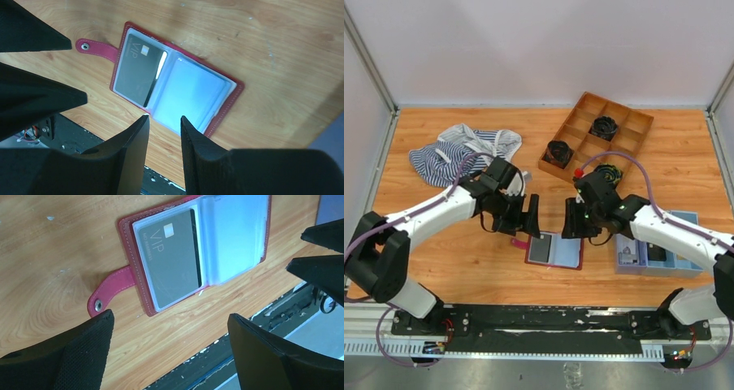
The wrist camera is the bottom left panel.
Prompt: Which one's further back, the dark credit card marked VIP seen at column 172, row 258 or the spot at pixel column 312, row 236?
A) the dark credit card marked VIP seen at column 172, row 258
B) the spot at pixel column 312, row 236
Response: A) the dark credit card marked VIP seen at column 172, row 258

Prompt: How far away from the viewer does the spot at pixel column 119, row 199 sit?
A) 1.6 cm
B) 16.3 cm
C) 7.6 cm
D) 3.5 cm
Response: B) 16.3 cm

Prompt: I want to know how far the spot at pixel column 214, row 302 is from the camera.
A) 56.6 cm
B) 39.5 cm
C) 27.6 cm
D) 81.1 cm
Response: C) 27.6 cm

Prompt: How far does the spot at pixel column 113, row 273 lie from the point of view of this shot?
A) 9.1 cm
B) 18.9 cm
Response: B) 18.9 cm

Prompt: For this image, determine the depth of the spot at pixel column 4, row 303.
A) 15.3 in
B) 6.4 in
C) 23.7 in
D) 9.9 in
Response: B) 6.4 in

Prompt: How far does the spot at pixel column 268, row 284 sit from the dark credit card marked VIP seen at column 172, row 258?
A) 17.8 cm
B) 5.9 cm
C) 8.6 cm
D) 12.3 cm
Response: A) 17.8 cm

